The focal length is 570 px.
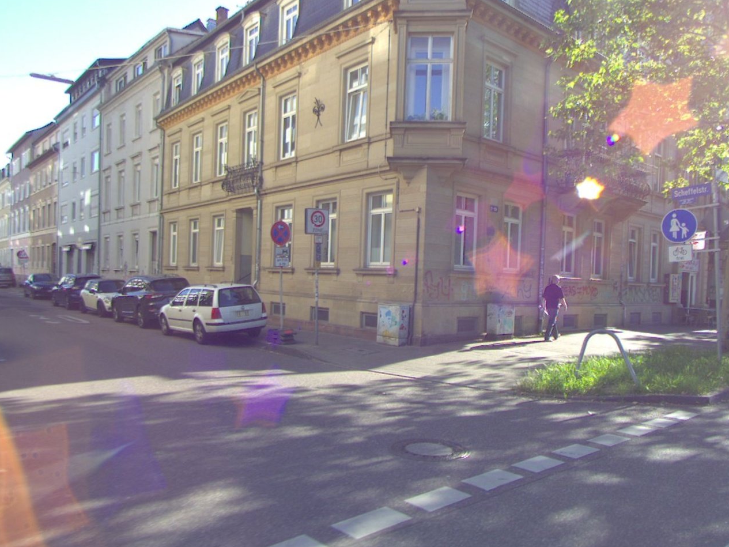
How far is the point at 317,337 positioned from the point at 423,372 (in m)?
5.14

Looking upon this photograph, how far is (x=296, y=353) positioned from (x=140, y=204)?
65.5ft

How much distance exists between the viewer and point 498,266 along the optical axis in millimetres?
15740

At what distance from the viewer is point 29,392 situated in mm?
7393

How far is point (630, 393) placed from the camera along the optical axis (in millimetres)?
8237

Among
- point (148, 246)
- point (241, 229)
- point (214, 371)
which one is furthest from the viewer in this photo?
point (148, 246)

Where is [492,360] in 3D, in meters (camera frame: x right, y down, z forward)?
(2.58, 1.69, 11.65)

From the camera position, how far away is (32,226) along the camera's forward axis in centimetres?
5257

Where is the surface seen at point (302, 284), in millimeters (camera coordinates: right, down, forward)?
(-1939, 338, 17750)

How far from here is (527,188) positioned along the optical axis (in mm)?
16548

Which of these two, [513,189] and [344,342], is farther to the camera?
[513,189]

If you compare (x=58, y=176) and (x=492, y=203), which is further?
(x=58, y=176)

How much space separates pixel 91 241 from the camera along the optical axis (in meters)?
35.8

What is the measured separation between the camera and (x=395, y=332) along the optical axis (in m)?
13.8

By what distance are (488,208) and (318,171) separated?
5.22m

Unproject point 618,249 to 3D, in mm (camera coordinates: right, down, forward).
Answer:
(8797, -783, 20313)

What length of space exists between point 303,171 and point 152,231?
14.0 metres

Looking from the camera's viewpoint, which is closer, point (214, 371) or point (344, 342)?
point (214, 371)

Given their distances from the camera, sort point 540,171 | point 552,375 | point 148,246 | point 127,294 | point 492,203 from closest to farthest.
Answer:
point 552,375 → point 492,203 → point 540,171 → point 127,294 → point 148,246

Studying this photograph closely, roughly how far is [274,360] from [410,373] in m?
2.96

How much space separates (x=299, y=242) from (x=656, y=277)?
14.7 m

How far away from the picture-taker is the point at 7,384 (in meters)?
7.97

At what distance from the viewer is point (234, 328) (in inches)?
551
